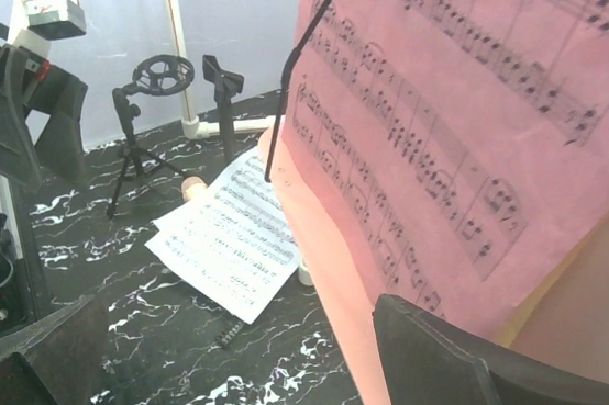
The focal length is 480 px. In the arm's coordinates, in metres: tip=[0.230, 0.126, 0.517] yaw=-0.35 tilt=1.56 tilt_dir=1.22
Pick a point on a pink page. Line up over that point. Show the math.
Pink page: pixel (497, 89)
Where the gripper would land: below the picture
Offset right in the picture ≈ 0.075 m
Offset up in the picture ≈ 0.041 m
Picture right, in the arm's axes = (cos(yaw), sin(yaw)) = (cos(-0.35), sin(-0.35)) = (0.939, -0.343)
Picture up, in the arm's axes = (-sin(yaw), cos(yaw)) = (0.343, 0.939)
Move = offset right × picture right + offset up × picture up = 0.075 × (0.939, -0.343) + 0.041 × (0.343, 0.939) = (0.084, 0.013) m
Target = tip + move = (0.230, 0.126) + (0.084, 0.013) = (0.314, 0.139) m
Length of the move = √(0.084² + 0.013²) = 0.085 m
Lined up to begin with (within 0.02 m)? 0.085 ≥ 0.02, so no
